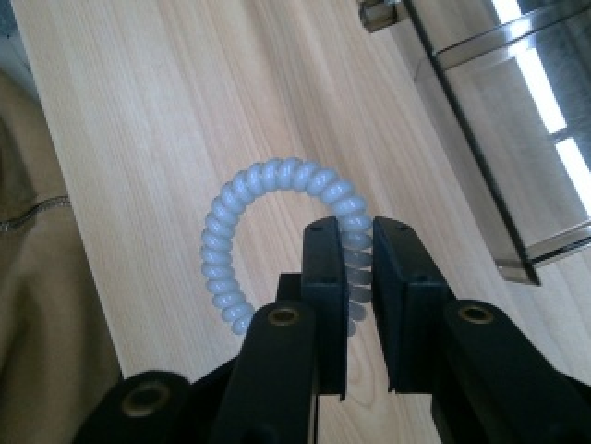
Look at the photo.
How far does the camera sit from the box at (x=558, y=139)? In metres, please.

Approximately 0.202 metres.

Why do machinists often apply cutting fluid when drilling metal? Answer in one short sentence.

It cools and lubricates the drill bit so that it cuts better and lasts longer.

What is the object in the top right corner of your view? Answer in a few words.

A clear, see-through plastic container

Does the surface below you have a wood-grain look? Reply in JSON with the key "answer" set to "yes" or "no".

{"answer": "yes"}

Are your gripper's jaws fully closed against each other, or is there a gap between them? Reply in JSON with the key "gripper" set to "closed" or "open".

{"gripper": "open"}

